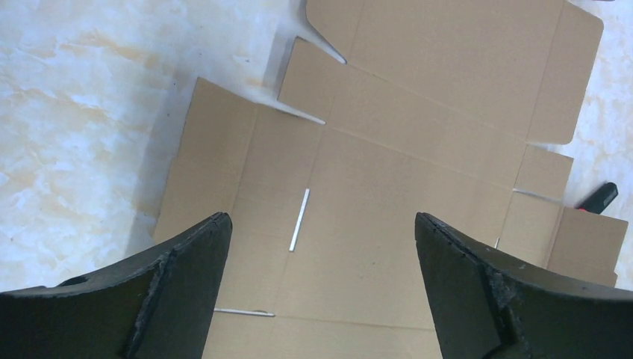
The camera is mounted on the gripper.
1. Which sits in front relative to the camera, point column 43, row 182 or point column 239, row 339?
point column 43, row 182
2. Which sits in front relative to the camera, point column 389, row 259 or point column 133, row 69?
point column 133, row 69
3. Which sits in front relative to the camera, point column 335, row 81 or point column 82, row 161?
point column 82, row 161
